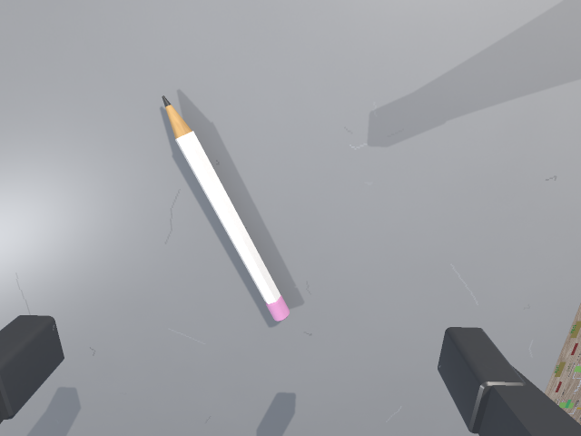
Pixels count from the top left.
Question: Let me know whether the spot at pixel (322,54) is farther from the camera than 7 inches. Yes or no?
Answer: No.

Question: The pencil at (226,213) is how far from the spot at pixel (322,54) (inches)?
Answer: The pencil at (226,213) lies at a distance from the spot at pixel (322,54) of about 3.0 inches.

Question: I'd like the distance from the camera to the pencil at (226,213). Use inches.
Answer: In camera coordinates, the pencil at (226,213) has a depth of 6.0 inches.

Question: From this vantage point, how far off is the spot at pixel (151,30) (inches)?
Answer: In camera coordinates, the spot at pixel (151,30) has a depth of 5.3 inches.

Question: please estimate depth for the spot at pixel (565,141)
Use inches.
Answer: Measured from the camera, the spot at pixel (565,141) is 5.7 inches away.

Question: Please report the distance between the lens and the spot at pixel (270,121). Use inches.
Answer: The camera is separated from the spot at pixel (270,121) by 5.7 inches.

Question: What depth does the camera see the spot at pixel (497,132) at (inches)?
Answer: Seen from the camera, the spot at pixel (497,132) lies at a depth of 5.6 inches.

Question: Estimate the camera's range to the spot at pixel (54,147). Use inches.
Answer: Seen from the camera, the spot at pixel (54,147) lies at a depth of 6.0 inches.

